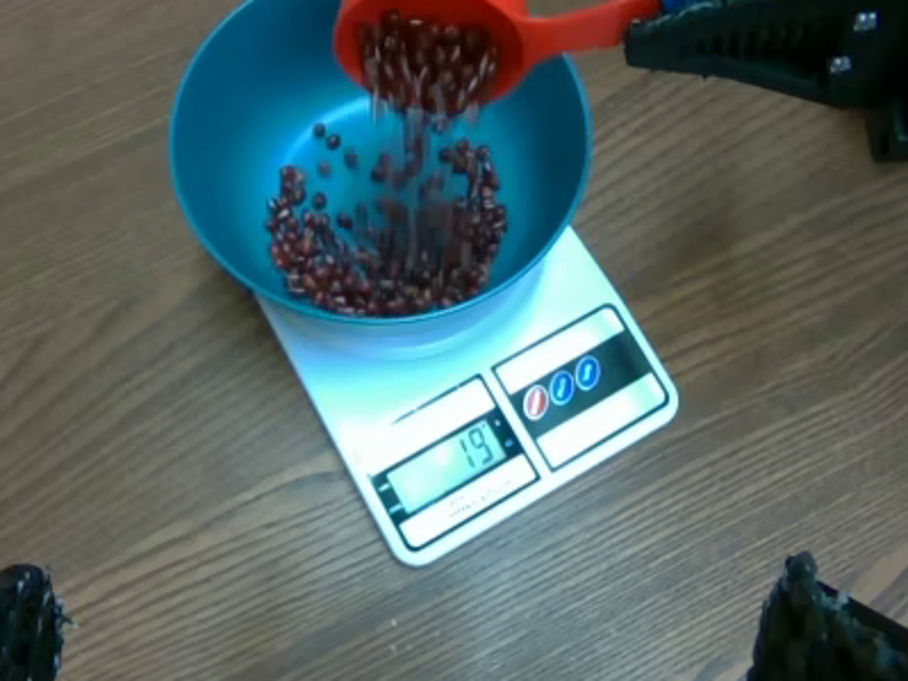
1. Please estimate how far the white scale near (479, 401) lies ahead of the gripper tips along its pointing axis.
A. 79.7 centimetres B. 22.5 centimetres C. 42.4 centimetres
B. 22.5 centimetres
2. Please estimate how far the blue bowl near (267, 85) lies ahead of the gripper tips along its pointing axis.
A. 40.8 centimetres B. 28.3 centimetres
B. 28.3 centimetres
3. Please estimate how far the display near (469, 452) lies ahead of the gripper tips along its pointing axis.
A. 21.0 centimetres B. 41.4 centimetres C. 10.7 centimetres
A. 21.0 centimetres
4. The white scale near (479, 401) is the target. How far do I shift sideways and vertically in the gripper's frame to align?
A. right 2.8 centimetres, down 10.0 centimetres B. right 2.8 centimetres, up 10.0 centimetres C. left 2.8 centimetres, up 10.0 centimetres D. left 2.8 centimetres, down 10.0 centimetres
A. right 2.8 centimetres, down 10.0 centimetres
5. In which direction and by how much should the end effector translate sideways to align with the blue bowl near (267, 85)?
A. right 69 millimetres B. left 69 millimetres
B. left 69 millimetres
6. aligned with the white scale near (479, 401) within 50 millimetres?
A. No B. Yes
A. No
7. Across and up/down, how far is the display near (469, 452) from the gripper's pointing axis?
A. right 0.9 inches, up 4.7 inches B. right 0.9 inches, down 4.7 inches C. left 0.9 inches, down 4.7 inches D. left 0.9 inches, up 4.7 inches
B. right 0.9 inches, down 4.7 inches
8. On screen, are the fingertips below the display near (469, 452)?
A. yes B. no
A. yes
